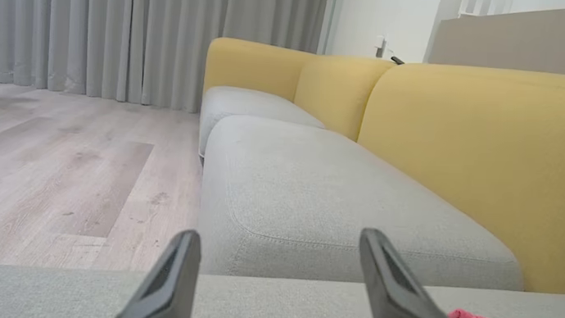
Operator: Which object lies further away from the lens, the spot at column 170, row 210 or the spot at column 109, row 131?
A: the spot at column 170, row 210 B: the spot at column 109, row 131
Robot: B
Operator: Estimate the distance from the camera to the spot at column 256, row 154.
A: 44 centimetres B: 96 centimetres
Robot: B
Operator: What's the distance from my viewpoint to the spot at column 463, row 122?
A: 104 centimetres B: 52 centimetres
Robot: A
